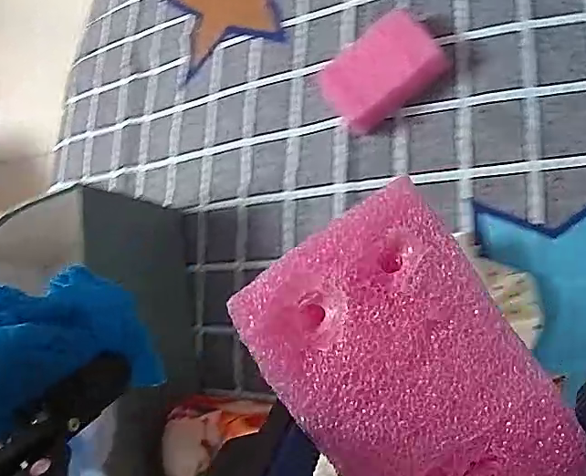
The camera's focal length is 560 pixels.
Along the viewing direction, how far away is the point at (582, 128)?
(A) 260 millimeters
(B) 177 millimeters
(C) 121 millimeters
A
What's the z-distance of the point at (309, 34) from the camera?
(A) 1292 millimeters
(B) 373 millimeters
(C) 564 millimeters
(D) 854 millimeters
B
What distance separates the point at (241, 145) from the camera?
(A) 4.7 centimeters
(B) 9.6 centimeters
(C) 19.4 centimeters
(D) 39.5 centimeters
D
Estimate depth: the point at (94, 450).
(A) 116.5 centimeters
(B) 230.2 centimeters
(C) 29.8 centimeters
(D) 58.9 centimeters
C
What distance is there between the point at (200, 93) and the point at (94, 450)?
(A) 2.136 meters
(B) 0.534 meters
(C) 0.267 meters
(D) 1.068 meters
C
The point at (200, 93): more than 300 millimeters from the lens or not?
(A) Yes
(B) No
A
